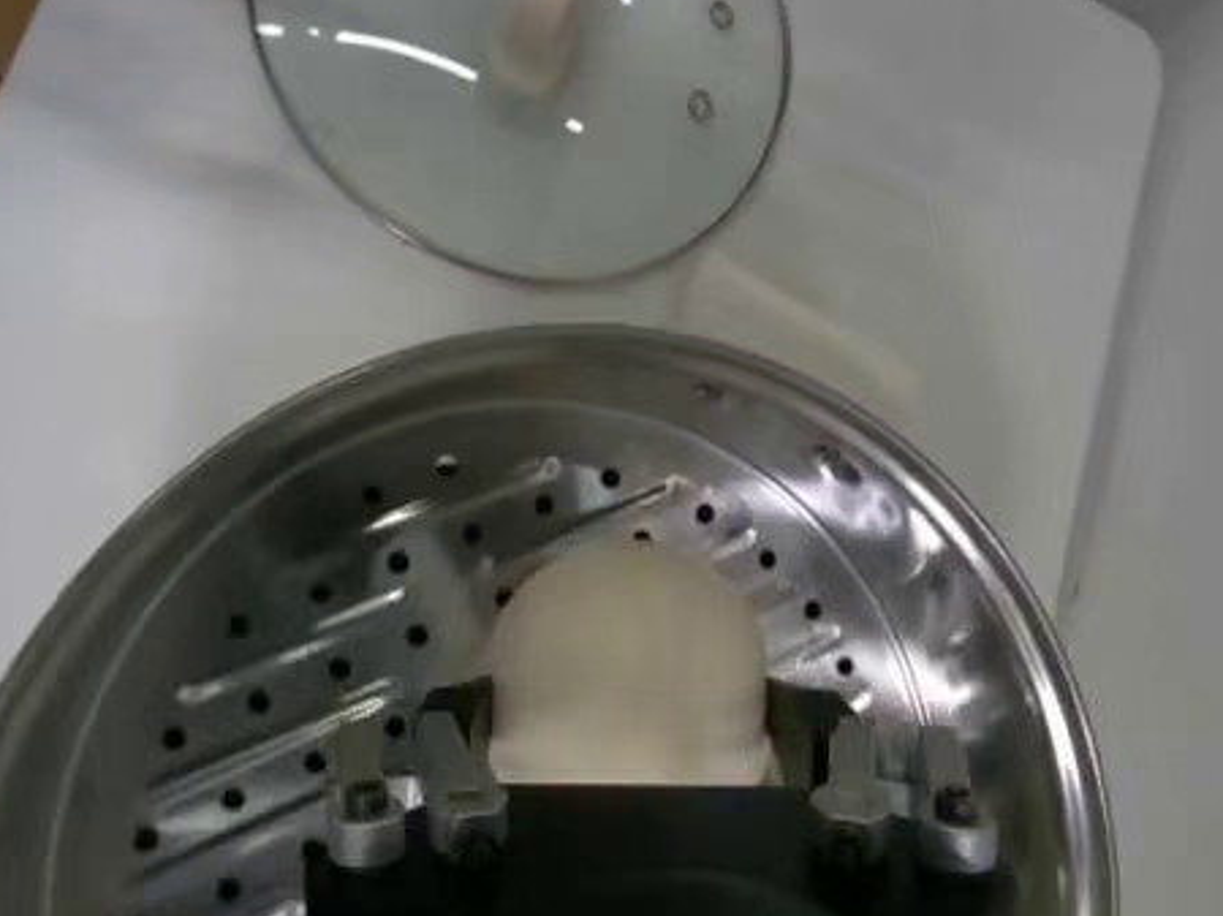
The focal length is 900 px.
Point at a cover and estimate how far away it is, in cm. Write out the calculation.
Pixel: (517, 110)
Edges: (297, 134), (775, 134)
Apparent size = 775 - 297 = 478 px
Actual size ≈ 25.5 cm
Depth = focal length * actual size / apparent size = 900 * 25.5 / 478 = 48.0 cm
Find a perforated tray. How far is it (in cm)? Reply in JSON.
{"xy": [281, 721], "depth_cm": 26.5}
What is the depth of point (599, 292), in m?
0.467
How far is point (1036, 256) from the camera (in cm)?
54.9
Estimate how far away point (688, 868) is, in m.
0.146
